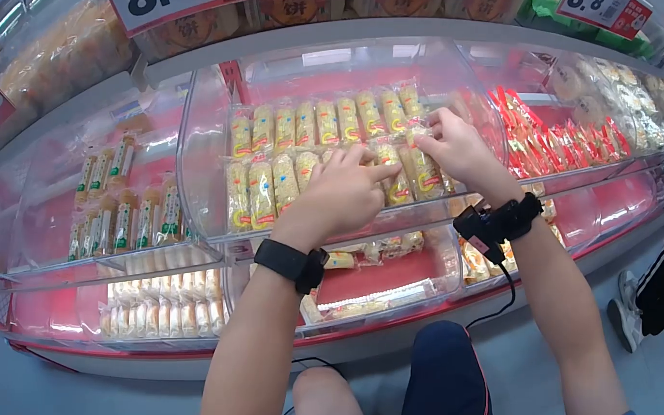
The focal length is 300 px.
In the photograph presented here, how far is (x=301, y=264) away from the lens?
0.697ft

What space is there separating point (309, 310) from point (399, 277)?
0.191 m

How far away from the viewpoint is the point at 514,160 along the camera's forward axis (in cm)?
31.4

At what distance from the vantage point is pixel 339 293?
0.525 m

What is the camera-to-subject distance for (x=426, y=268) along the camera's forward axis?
55.4 cm

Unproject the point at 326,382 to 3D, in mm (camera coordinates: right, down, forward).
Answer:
(-13, 261, 388)

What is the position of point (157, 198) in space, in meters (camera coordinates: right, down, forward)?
(-0.250, -0.013, 0.370)

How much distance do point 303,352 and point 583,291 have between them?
0.544 meters

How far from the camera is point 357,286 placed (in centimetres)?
53.6

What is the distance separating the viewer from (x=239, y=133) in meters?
0.417

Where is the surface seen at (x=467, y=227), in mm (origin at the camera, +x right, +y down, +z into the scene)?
(145, 22, 296)

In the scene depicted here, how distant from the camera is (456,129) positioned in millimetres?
288

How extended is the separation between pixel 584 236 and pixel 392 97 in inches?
22.27

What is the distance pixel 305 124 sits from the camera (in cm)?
41.6

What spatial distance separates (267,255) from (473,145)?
22.5cm

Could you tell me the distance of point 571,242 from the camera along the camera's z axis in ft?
1.673

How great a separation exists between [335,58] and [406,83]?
585mm
